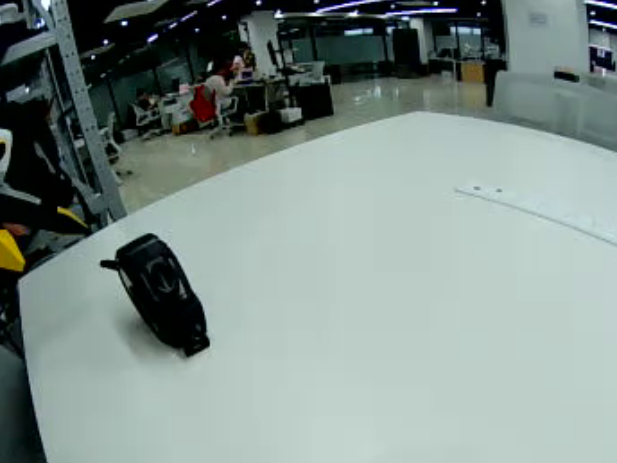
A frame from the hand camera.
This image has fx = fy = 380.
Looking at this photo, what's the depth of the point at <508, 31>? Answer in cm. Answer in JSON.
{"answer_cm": 449}
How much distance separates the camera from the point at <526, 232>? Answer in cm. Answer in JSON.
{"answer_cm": 39}
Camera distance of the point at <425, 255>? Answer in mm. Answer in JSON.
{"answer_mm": 373}
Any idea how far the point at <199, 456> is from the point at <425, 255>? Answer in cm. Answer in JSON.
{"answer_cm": 28}
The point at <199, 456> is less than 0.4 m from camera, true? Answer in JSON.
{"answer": true}
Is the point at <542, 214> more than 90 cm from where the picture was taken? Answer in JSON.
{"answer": false}
